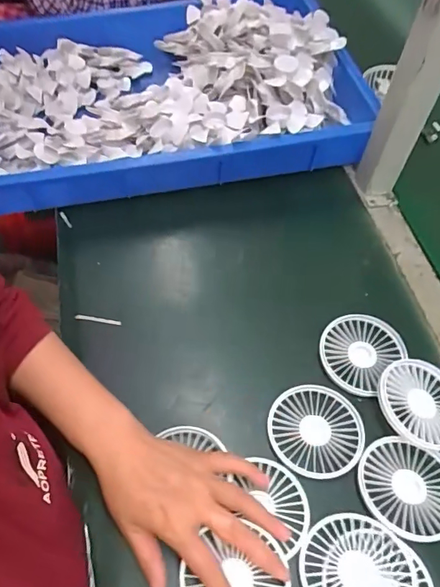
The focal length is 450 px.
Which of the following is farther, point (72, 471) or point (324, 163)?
point (324, 163)

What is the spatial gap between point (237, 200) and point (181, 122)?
124 mm

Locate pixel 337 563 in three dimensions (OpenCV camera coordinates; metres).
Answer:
(0.096, 0.223, 0.380)

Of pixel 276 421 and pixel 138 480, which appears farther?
pixel 276 421

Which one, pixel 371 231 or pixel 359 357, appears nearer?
pixel 359 357

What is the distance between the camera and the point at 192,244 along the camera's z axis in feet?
1.95

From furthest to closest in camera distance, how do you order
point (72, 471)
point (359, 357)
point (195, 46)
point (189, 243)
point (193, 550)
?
point (195, 46), point (189, 243), point (359, 357), point (72, 471), point (193, 550)

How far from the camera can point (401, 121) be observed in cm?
55.8

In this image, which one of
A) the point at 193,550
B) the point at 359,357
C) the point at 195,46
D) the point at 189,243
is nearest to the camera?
the point at 193,550

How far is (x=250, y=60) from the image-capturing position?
2.124 ft

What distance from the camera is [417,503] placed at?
41.4 centimetres

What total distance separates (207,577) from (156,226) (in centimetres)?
41.2

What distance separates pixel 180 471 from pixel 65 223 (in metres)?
0.37

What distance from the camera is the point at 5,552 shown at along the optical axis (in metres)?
0.25

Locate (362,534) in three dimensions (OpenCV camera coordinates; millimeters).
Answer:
(121, 208, 399)

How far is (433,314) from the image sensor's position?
538mm

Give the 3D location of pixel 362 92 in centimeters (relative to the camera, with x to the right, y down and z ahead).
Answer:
(20.0, -28.5, 67.7)

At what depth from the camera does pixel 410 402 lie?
459 mm

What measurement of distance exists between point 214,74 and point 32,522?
613 mm

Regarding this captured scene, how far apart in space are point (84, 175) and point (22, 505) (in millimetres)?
405

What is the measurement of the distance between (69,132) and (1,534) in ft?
1.74

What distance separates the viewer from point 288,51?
643mm

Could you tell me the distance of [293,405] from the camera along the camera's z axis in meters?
0.47
